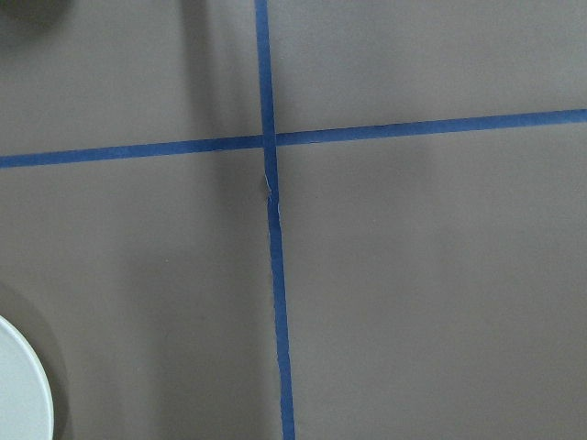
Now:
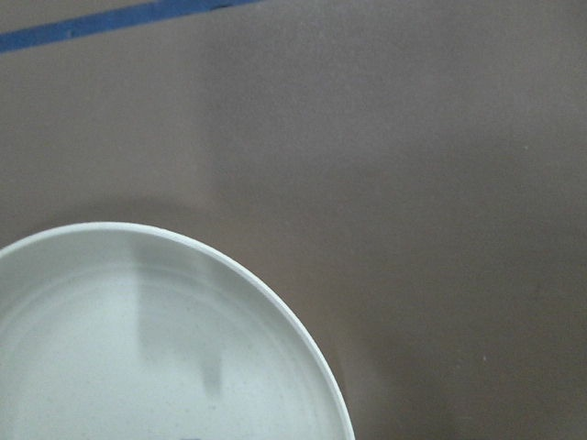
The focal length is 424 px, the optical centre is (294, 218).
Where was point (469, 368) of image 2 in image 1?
[134, 375]
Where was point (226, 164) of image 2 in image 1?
[16, 258]
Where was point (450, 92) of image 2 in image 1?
[135, 229]
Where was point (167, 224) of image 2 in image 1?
out of view
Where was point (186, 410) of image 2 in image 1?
out of view
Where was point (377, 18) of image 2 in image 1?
[101, 185]
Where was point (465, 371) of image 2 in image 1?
[132, 377]
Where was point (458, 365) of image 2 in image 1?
[129, 374]
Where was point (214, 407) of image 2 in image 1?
[1, 391]
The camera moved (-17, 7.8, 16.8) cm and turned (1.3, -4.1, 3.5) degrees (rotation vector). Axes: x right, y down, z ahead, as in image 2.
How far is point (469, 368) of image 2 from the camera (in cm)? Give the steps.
Same point in image 1: (134, 375)
Lens distortion: small
With the camera's turn undone = (134, 375) rotated by (-1.3, 4.1, -3.5) degrees = (176, 391)
Parallax in x = 176 - 469 = -293 px
Pixels from centre = 176 - 294 = -118 px
Depth = (focal length * move right - pixels from centre * move ahead) / parallax = (424 * (-17) - (-118) * 16.8) / (-293) = (-7208 - (-1982.4)) / (-293) = -5225.6 / (-293) = 17.8 cm
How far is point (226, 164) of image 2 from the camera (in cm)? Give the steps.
Same point in image 1: (16, 258)
Lens distortion: small
With the camera's turn undone = (16, 258) rotated by (-1.3, 4.1, -3.5) degrees = (60, 281)
Parallax in x = 60 - 226 = -166 px
Pixels from centre = 60 - 294 = -234 px
Depth = (focal length * move right - pixels from centre * move ahead) / parallax = (424 * (-17) - (-234) * 16.8) / (-166) = (-7208 - (-3931.2)) / (-166) = -3276.8 / (-166) = 19.7 cm
